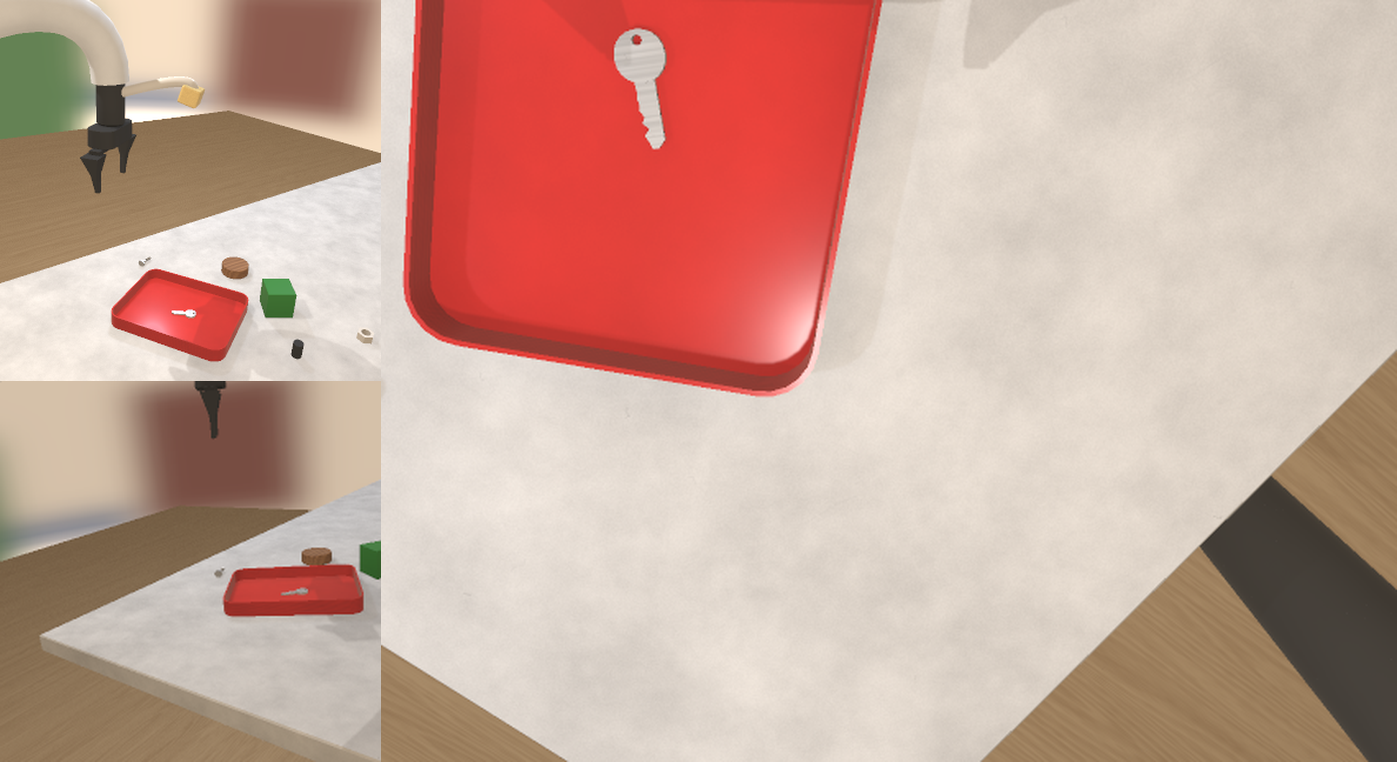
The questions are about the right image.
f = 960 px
Given the spot at pixel (524, 711) and the key seen at (644, 76), return the one farther from the camera. Answer in a sentence.
Of the spot at pixel (524, 711) and the key seen at (644, 76), the more distant from the viewpoint is the spot at pixel (524, 711).
What depth would a depth sensor at the camera report for the tray seen at (615, 214)? Answer in a sentence.
In this image, the depth of the tray seen at (615, 214) is roughly 39.6 centimeters.
What is the depth value of the spot at pixel (1335, 14)? Answer in a sentence.
The depth of the spot at pixel (1335, 14) is 39.4 centimeters.
From this vantage point, how far off is the spot at pixel (1151, 719)? Answer in a sentence.
From the lens, the spot at pixel (1151, 719) is about 157.1 centimeters away.
Range to the spot at pixel (1232, 708)? Answer in a sentence.
Seen from the camera, the spot at pixel (1232, 708) lies at a depth of 157.2 centimeters.
Is the distance from the camera to the spot at pixel (531, 753) smaller than the distance from the camera to the spot at pixel (697, 503)?
no
